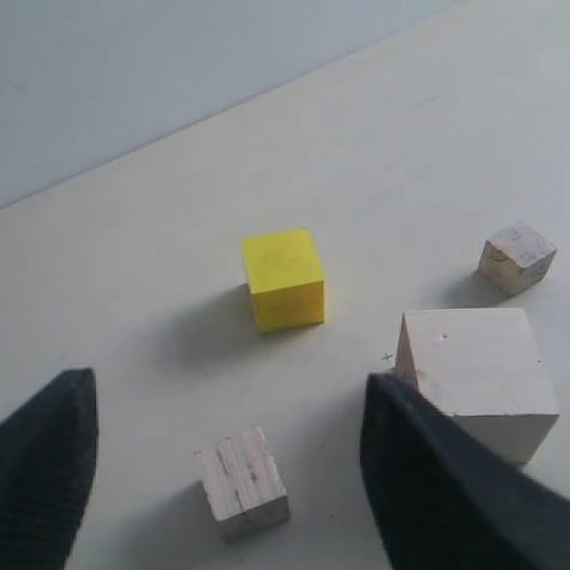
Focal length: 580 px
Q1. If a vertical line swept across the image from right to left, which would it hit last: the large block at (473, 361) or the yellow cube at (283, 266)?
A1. the yellow cube

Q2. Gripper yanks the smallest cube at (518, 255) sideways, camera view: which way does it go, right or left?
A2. left

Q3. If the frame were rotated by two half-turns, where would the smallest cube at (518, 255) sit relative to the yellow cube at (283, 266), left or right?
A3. right

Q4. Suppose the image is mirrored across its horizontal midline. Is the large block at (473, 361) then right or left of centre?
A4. right

